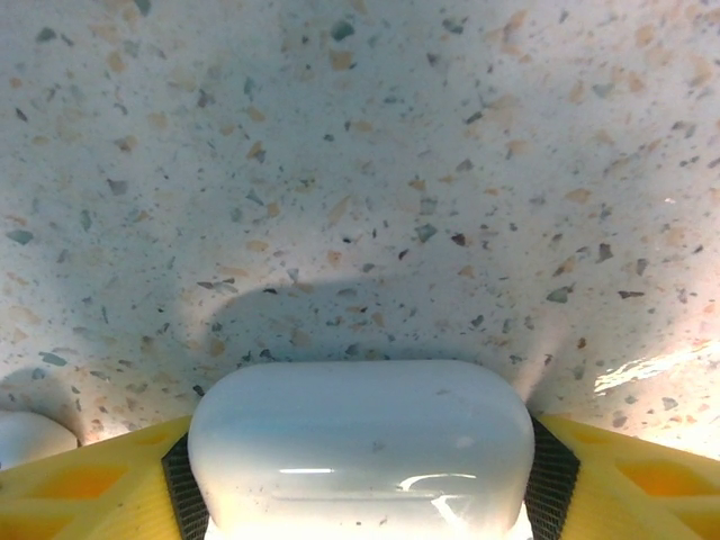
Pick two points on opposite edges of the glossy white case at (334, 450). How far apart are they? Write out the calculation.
Physical size ≈ 6.0 cm
Edges: (188, 450), (534, 450)
Apparent size = 534 - 188 = 346 px
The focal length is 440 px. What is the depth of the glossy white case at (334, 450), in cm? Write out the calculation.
Depth = focal length × physical size / apparent size = 440 × 6.0 / 346 = 7.6 cm
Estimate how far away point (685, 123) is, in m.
0.062
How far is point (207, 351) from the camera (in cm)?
8.4
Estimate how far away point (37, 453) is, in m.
0.086
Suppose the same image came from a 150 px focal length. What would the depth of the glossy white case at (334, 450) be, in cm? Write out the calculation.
Depth = focal length × physical size / apparent size = 150 × 6.0 / 346 = 2.6 cm
